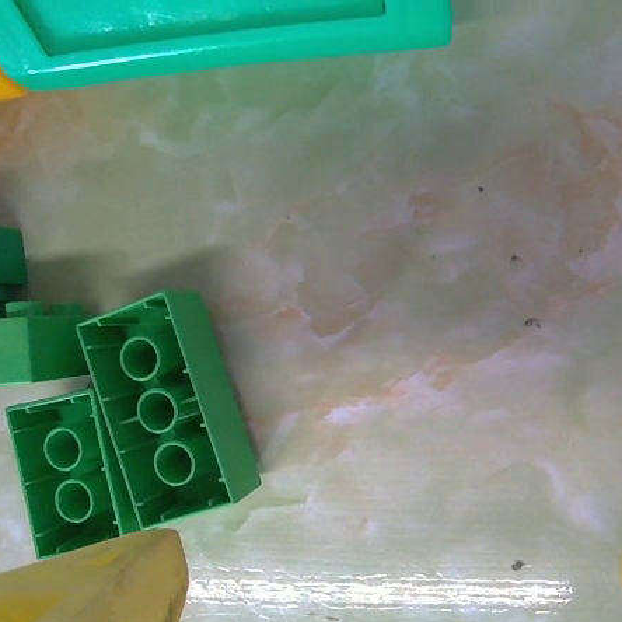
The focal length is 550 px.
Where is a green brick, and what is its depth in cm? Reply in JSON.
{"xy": [168, 405], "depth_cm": 16.3}
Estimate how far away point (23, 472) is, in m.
0.163
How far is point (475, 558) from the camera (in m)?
0.164
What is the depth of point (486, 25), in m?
0.156
